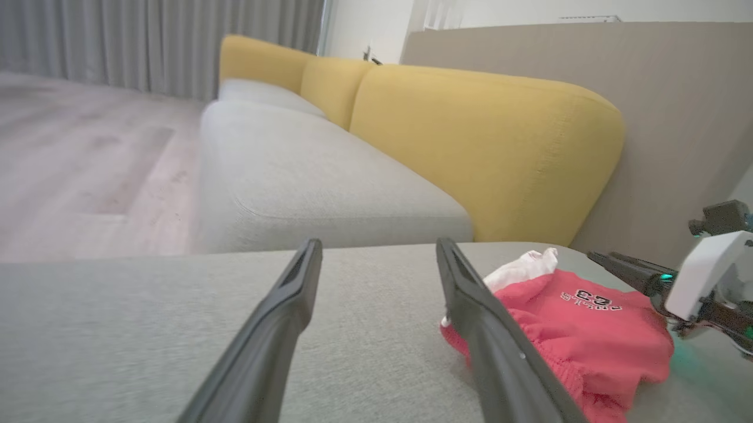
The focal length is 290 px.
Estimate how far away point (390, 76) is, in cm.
121.5
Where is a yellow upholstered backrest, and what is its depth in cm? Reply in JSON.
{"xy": [508, 138], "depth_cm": 68.2}
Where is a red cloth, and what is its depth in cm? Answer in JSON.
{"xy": [589, 347], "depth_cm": 18.9}
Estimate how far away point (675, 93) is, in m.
0.641
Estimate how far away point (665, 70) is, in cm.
65.5
